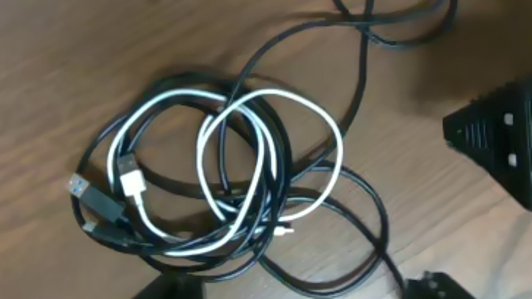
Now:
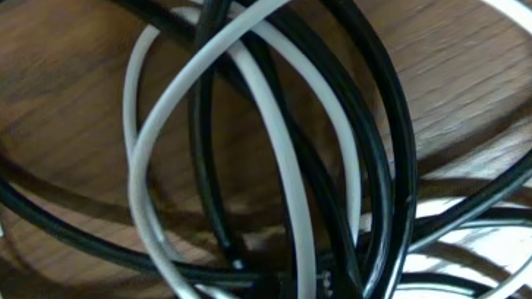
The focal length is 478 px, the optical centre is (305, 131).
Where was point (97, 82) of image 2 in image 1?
[176, 140]
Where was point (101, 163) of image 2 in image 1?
[176, 169]
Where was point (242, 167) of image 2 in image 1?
[227, 165]
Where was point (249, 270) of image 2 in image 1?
[232, 199]
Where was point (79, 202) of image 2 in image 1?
[167, 185]
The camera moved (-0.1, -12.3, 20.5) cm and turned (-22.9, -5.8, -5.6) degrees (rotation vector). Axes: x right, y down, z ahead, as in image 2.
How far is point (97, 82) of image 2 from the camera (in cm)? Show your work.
Match in image 1: (176, 140)
Lens distortion: small
Corrected for the turn = (176, 140) rotated by (22.9, 5.8, 5.6) degrees = (229, -70)
Shift in y = -70 - 82 = -152 px
Pixels from centre = -70 - 131 = -201 px
Depth = (focal length · move down - pixels from centre · move ahead) / shift = (478 · (-12.3) - (-201) · 20.5) / (-152) = (-5879.4 - (-4120.5)) / (-152) = -1758.9 / (-152) = 11.6 cm
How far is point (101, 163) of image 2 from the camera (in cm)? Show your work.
Match in image 1: (176, 169)
Lens distortion: small
Corrected for the turn = (176, 169) rotated by (22.9, 5.8, 5.6) degrees = (228, -37)
Shift in y = -37 - 163 = -200 px
Pixels from centre = -37 - 131 = -168 px
Depth = (focal length · move down - pixels from centre · move ahead) / shift = (478 · (-12.3) - (-168) · 20.5) / (-200) = (-5879.4 - (-3444)) / (-200) = -2435.4 / (-200) = 12.2 cm
